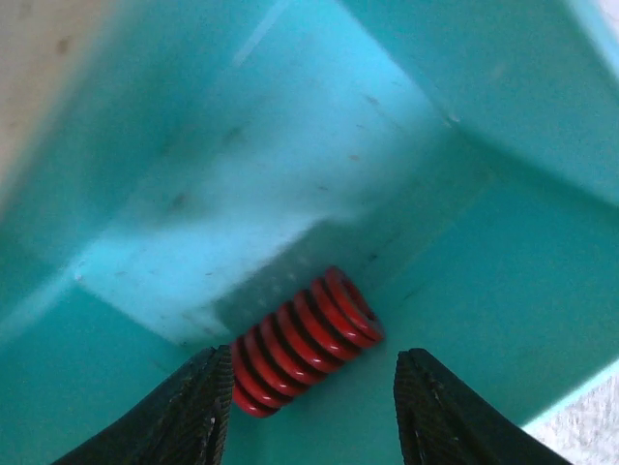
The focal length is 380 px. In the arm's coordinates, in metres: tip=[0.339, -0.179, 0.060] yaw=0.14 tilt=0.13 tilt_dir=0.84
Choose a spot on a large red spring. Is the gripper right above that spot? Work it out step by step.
Large red spring: at (321, 328)
Spot straight below the gripper: (310, 316)
Error right in the picture: about 0.004 m
Error up in the picture: about -0.004 m
Picture right, in the arm's axes = (cos(yaw), sin(yaw)) = (cos(0.14), sin(0.14)) = (0.990, 0.140)
Picture up, in the arm's axes = (-sin(yaw), cos(yaw)) = (-0.140, 0.990)
Move = error right * picture right + error up * picture up = 0.004 * (0.990, 0.140) + (-0.004) * (-0.140, 0.990) = (0.005, -0.003) m
Target = tip + move = (0.339, -0.179) + (0.005, -0.003) = (0.344, -0.182) m
Distance to move = sqrt(0.005^2 + (-0.003)^2) = 0.006 m
Lined up (within 0.02 m)? 0.006 < 0.02, so yes
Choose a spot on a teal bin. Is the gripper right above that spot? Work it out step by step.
Teal bin: at (235, 147)
Spot straight below the gripper: (310, 316)
Error right in the picture: about -0.021 m
Error up in the picture: about 0.049 m
Picture right, in the arm's axes = (cos(yaw), sin(yaw)) = (cos(0.14), sin(0.14)) = (0.990, 0.140)
Picture up, in the arm's axes = (-sin(yaw), cos(yaw)) = (-0.140, 0.990)
Move = error right * picture right + error up * picture up = -0.021 * (0.990, 0.140) + 0.049 * (-0.140, 0.990) = (-0.028, 0.046) m
Target = tip + move = (0.339, -0.179) + (-0.028, 0.046) = (0.311, -0.133) m
Distance to move = sqrt((-0.028)^2 + 0.046^2) = 0.054 m
Lined up (within 0.02 m)? 0.054 >= 0.02, so no
